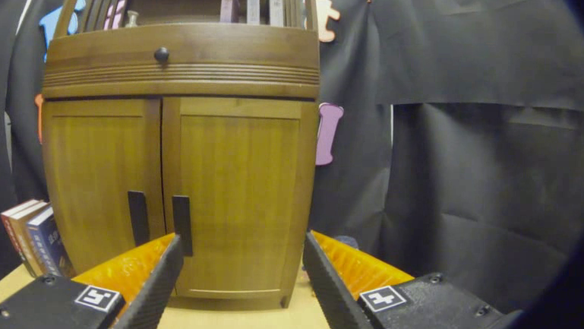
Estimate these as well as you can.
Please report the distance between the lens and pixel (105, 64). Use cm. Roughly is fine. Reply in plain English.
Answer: About 31 centimeters from the camera.
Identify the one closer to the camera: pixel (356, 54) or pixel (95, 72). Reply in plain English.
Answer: The nearer one is pixel (95, 72).
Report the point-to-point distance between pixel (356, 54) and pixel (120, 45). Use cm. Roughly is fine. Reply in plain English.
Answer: My estimate is 104 centimeters.
